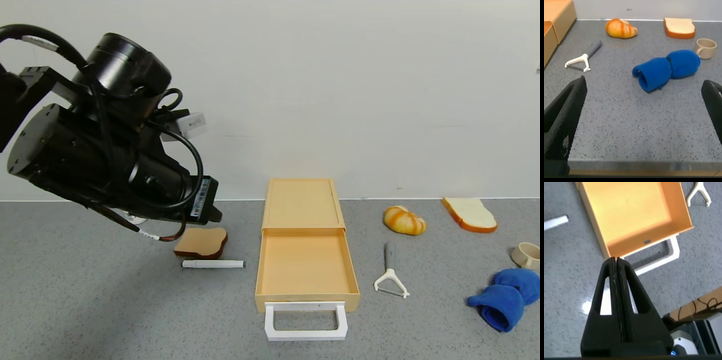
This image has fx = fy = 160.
the drawer @ <635, 212> observed depth ... 37.6 centimetres
pixel <666, 256> observed depth ... 42.0 centimetres
the handle @ <665, 256> observed depth ... 41.8 centimetres
pixel <615, 207> observed depth ... 35.8 centimetres
pixel <709, 252> observed depth ... 46.6 centimetres
pixel <657, 216> observed depth ... 39.8 centimetres
depth at pixel <716, 281> ... 48.5 centimetres
distance camera to pixel <618, 241> ... 36.8 centimetres
